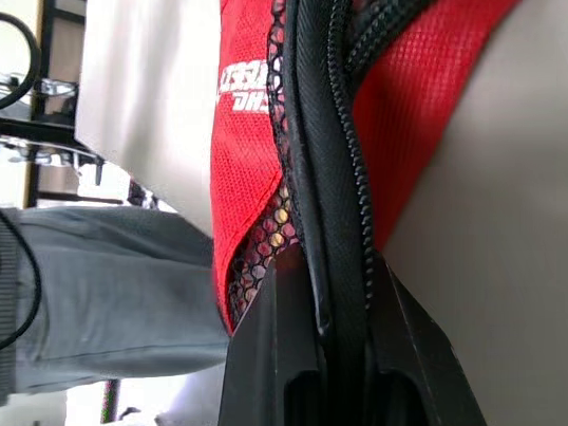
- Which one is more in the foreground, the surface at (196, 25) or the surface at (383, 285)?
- The surface at (383, 285)
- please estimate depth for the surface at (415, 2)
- 80 millimeters
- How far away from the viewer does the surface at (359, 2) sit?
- 80 millimeters
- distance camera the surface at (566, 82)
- 85 millimeters
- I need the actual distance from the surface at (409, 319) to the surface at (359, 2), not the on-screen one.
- 60 millimeters
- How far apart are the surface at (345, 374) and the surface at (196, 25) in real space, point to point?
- 240 millimeters
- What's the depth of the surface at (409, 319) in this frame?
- 67 millimeters
